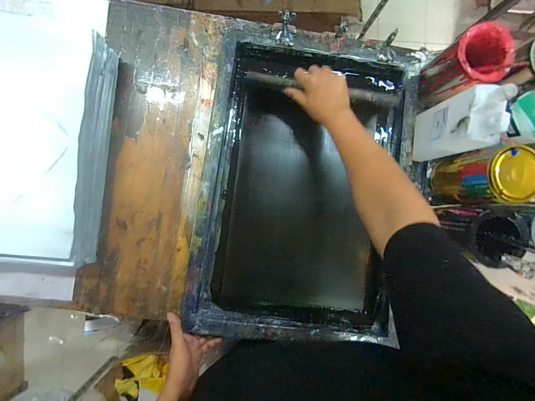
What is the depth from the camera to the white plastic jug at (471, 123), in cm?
44.2
